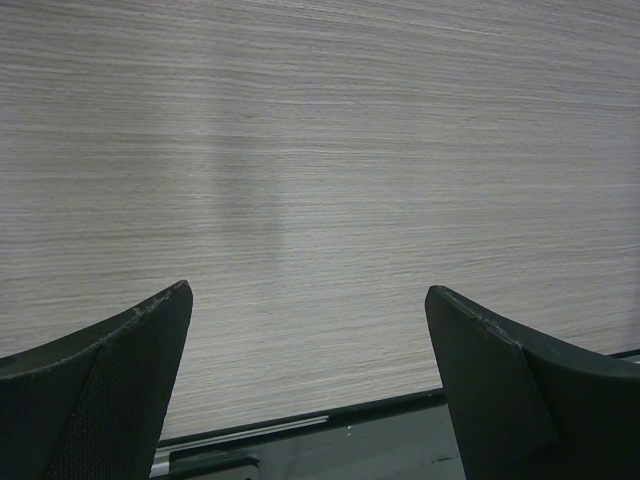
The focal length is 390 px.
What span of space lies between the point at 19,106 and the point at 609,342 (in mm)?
609

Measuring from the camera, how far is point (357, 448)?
1.184 feet

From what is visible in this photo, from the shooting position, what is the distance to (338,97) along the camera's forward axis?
30.8 centimetres

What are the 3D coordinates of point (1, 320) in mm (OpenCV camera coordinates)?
(-210, 51, 255)

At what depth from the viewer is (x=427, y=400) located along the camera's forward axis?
0.383 meters

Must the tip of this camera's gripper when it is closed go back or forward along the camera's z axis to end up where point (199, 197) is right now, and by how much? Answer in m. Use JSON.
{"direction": "forward", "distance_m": 0.135}

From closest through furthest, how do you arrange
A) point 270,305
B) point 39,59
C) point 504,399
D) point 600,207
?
1. point 504,399
2. point 39,59
3. point 270,305
4. point 600,207

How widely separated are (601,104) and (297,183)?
1.102 ft

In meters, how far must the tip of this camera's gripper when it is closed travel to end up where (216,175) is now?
0.169

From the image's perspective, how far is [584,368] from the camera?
67mm

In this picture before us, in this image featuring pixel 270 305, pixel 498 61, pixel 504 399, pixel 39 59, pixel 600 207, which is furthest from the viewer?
pixel 600 207

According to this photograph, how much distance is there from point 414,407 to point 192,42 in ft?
1.197

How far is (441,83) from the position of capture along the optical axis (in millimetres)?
336

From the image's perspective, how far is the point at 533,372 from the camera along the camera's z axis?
78 mm

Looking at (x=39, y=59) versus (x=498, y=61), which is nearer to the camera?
(x=39, y=59)

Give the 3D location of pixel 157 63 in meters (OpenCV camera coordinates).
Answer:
(-0.110, -0.121, 0.263)

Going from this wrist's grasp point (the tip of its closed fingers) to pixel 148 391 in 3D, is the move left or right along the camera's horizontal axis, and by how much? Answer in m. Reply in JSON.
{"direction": "left", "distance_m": 0.044}

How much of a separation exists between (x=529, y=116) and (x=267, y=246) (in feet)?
0.914

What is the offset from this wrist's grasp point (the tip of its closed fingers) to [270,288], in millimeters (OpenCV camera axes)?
(-37, 19, 163)

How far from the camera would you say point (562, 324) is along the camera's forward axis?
430 mm

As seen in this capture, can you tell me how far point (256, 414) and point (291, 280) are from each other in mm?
117

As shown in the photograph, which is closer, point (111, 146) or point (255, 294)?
point (111, 146)

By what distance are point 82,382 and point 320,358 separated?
0.897 ft

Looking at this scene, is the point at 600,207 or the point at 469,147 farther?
the point at 600,207

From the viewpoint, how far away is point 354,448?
0.360 m

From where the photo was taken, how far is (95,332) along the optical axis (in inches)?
3.73

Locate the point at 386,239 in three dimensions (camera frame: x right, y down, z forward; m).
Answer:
(0.057, -0.002, 0.341)
